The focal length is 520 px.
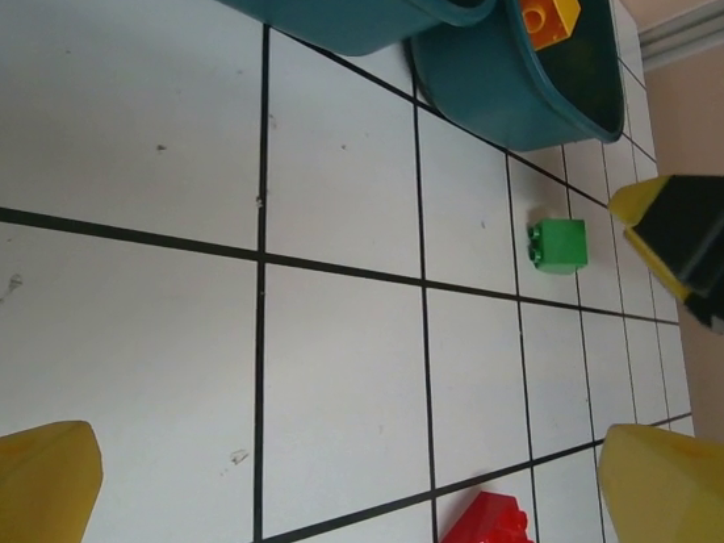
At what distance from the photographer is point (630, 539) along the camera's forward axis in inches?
3.46

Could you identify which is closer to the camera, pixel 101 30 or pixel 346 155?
pixel 101 30

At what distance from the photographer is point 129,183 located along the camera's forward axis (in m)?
0.159

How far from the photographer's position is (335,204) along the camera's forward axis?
0.741ft

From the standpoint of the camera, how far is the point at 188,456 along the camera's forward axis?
162 millimetres

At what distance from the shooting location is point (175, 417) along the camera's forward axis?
0.160 meters

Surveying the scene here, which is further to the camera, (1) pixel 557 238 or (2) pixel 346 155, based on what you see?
(1) pixel 557 238

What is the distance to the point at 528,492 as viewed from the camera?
0.311m

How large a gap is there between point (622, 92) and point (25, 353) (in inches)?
14.12

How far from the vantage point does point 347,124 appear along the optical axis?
238 mm

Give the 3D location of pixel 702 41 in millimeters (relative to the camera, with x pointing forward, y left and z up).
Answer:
(674, -439, 297)

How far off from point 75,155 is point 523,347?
273 millimetres

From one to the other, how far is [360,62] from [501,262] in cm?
15.0

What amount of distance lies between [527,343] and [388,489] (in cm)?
15.4

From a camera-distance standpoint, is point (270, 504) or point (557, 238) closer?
point (270, 504)

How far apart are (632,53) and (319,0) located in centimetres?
60.9

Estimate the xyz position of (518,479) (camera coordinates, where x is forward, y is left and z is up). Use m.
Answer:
(0.304, -0.090, -0.119)

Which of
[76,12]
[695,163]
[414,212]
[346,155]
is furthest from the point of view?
[695,163]

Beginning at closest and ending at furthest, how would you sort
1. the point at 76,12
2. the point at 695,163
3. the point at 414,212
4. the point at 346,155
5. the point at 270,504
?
the point at 76,12 < the point at 270,504 < the point at 346,155 < the point at 414,212 < the point at 695,163

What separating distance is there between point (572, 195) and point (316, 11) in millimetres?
305

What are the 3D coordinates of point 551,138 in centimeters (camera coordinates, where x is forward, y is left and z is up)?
(31.2, -11.3, 8.0)

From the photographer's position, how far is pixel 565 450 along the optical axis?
0.354 meters

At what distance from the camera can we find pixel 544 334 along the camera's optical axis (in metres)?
0.356
